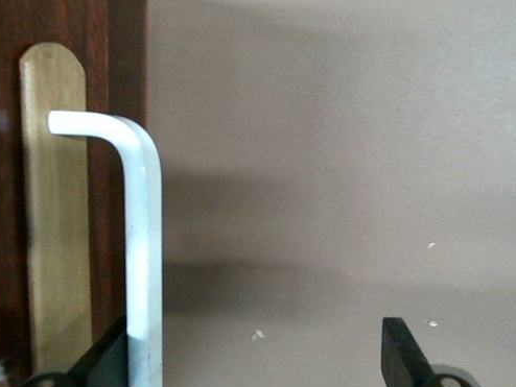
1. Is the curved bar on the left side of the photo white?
Yes, it is white.
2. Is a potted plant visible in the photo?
No, it is not.
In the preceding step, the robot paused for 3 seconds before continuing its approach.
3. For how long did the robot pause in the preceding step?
The robot paused for 3 seconds.
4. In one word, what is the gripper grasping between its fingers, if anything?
Nothing
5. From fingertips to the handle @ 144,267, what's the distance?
around 0.062 m
